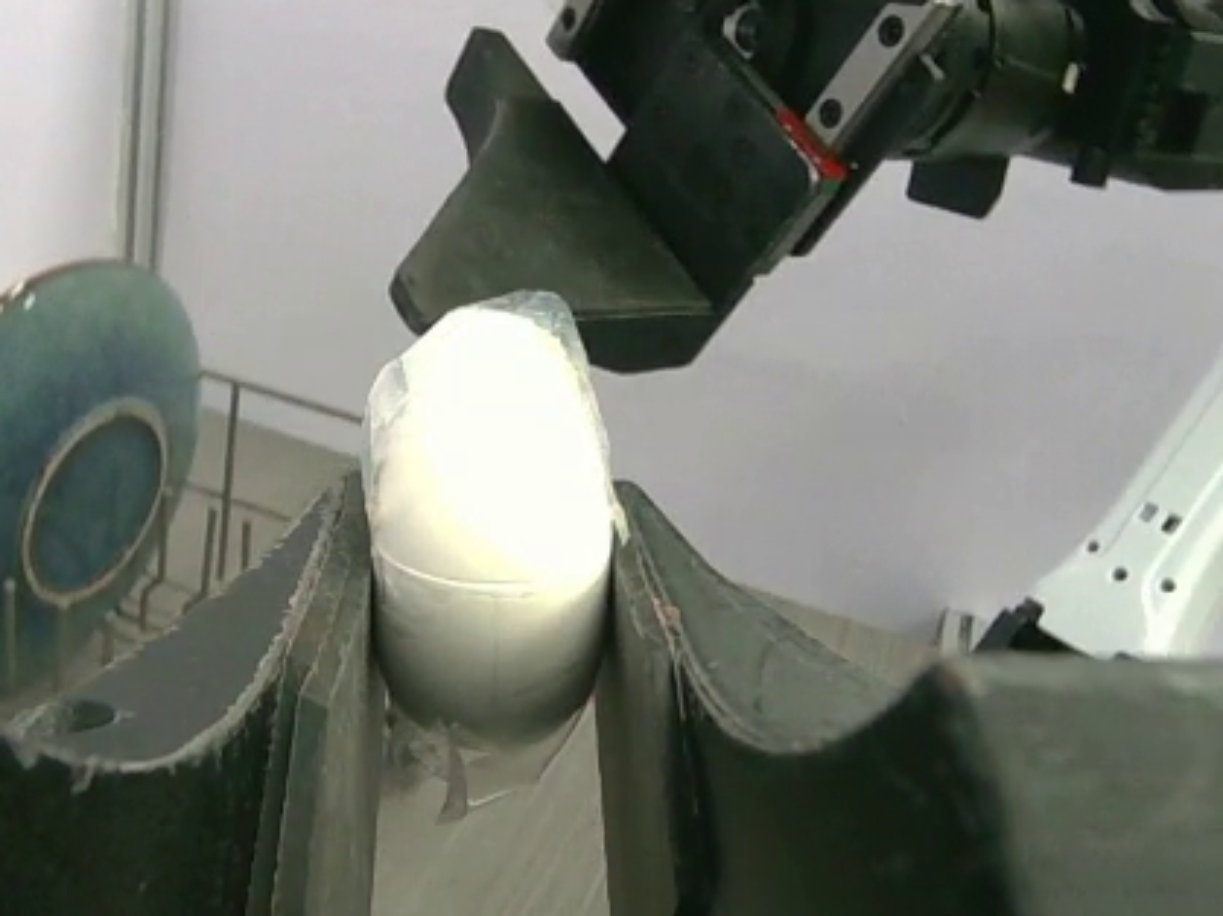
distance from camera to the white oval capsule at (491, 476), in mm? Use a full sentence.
The distance between the lens and the white oval capsule at (491, 476) is 113 millimeters.
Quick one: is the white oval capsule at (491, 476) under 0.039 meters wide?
yes
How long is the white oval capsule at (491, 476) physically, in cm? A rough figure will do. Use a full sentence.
From one end to the other, the white oval capsule at (491, 476) is roughly 5 centimeters.
